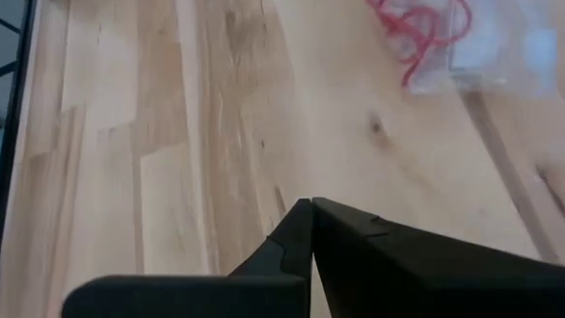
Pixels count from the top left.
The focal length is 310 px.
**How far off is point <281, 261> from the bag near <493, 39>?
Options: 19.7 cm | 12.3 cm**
19.7 cm

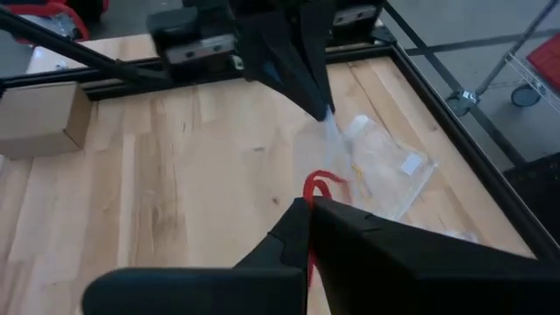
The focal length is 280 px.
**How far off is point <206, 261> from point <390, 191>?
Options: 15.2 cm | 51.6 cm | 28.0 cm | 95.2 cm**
28.0 cm

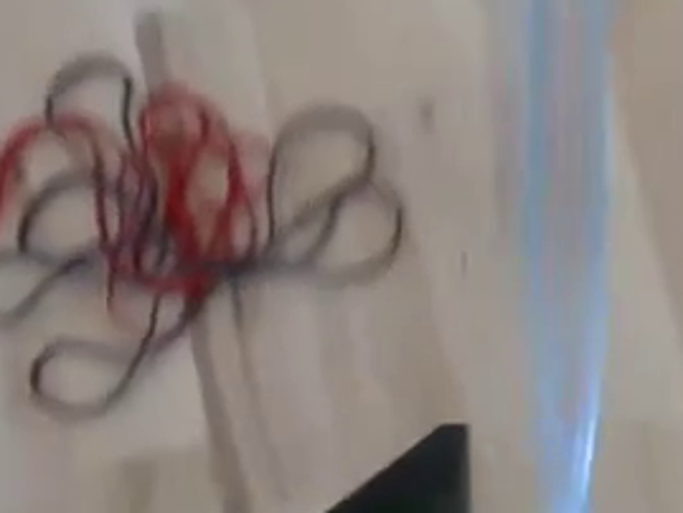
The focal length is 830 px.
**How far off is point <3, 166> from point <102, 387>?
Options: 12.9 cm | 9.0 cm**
9.0 cm

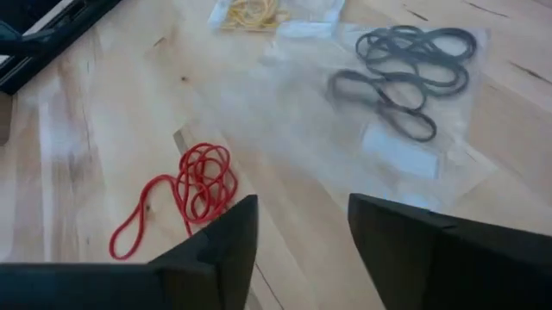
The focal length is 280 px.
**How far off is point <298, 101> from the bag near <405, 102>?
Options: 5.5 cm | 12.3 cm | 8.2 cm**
8.2 cm

